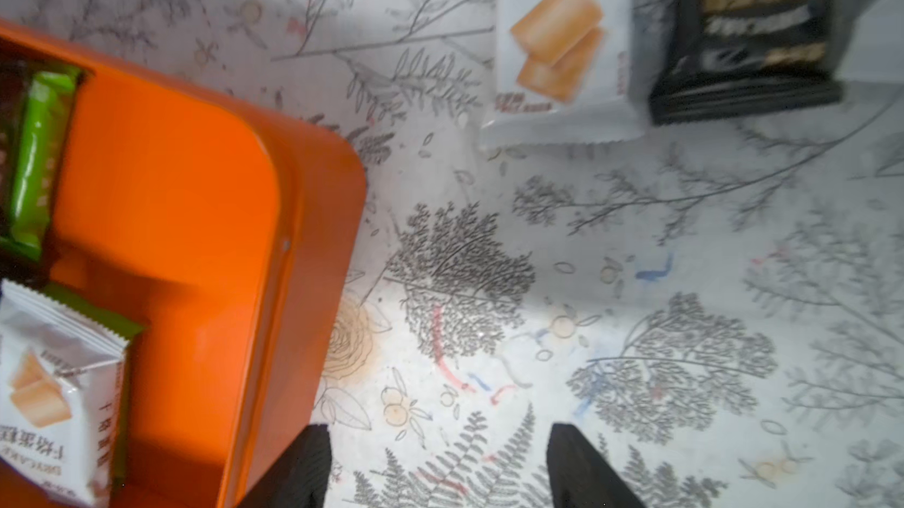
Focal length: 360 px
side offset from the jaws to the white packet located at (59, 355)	Left by 15 centimetres
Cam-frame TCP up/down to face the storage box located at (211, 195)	Up
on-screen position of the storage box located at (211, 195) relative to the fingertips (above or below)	Above
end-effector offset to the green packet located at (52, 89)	Left by 16 centimetres; up by 7 centimetres; forward by 9 centimetres
